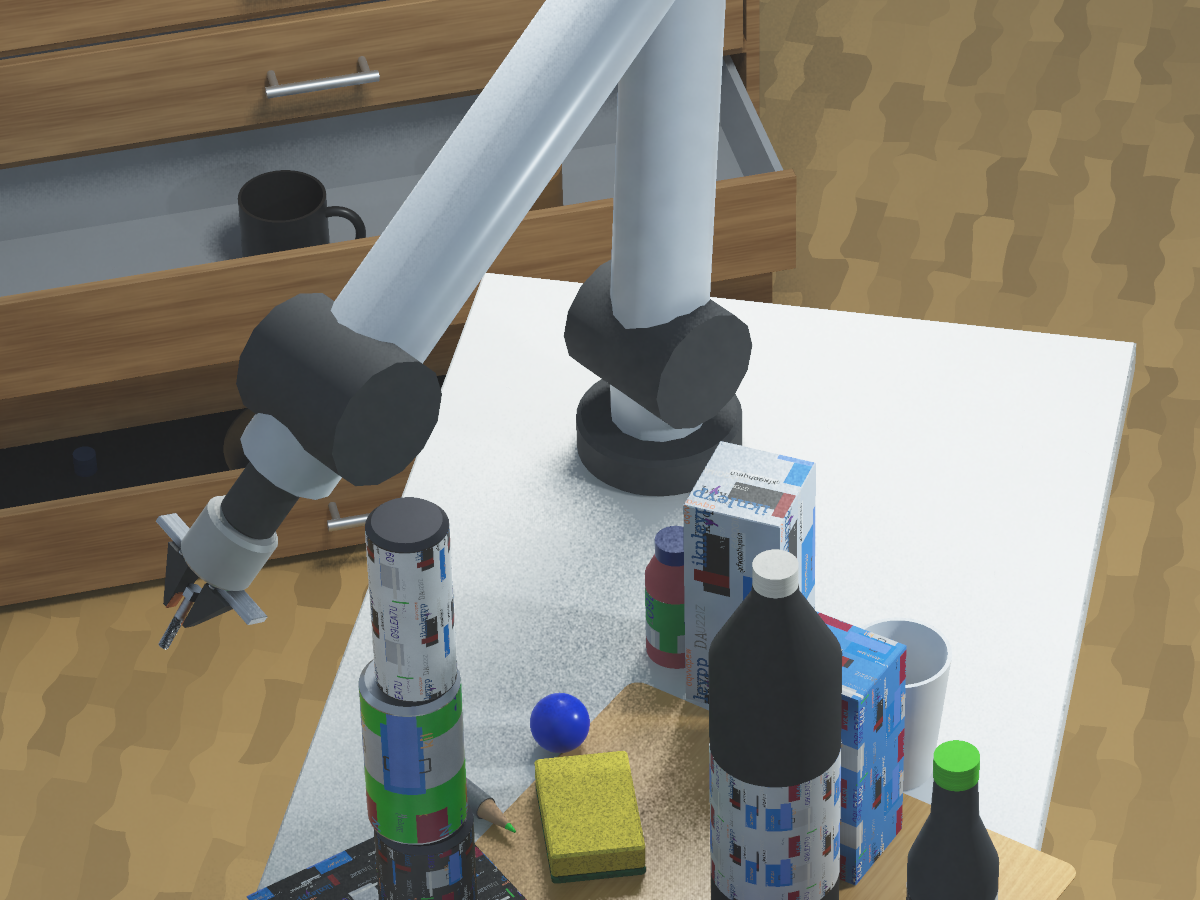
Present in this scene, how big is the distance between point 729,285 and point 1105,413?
106.0 centimetres

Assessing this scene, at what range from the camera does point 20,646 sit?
4706mm

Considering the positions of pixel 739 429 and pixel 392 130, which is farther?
pixel 392 130

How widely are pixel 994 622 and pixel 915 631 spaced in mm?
172

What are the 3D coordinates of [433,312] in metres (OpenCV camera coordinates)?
(-0.114, -0.094, 3.368)

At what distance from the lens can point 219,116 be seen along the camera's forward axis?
4.669m

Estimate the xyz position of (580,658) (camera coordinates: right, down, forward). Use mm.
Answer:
(-14, 152, 3579)

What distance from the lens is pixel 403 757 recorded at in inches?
124.58

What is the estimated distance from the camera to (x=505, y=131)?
3389 millimetres

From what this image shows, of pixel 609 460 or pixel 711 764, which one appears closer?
pixel 711 764

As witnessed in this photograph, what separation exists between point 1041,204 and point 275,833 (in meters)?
1.217

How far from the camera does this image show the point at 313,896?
11.015ft

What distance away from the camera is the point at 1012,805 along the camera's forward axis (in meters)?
3.450

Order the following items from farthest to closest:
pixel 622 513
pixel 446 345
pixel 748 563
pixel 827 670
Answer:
1. pixel 446 345
2. pixel 622 513
3. pixel 748 563
4. pixel 827 670

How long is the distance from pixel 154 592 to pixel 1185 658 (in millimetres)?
994

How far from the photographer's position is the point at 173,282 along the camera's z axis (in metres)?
4.534

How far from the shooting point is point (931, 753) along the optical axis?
3.452 m
